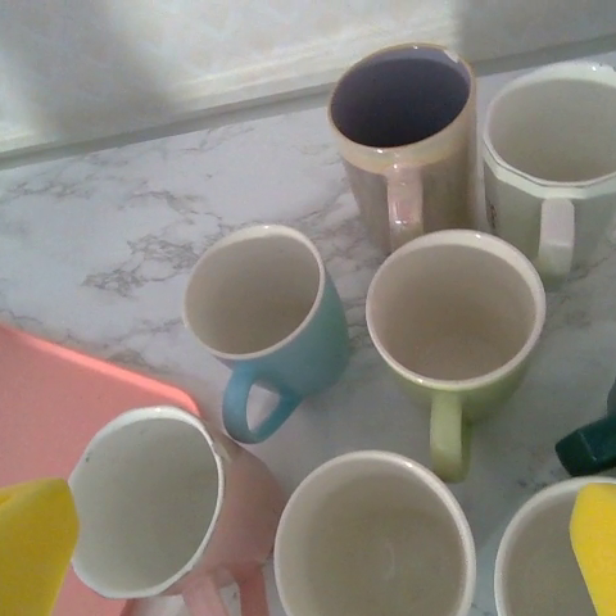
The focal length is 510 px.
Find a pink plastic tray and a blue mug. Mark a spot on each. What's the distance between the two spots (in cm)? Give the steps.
Pink plastic tray: at (8, 404), depth: about 41.2 cm
Blue mug: at (262, 302), depth: about 31.7 cm
Difference across the image: about 23.5 cm
Depth difference = 41.2 - 31.7 = 9.5 cm
Total distance = sqrt(difference across the image^2 + depth difference^2) = sqrt(23.5^2 + 9.5^2) = 25.3 cm
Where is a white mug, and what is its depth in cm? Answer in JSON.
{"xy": [573, 127], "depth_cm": 27.2}
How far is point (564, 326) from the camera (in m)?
0.321
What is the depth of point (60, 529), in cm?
9.0
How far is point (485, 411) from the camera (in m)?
0.265
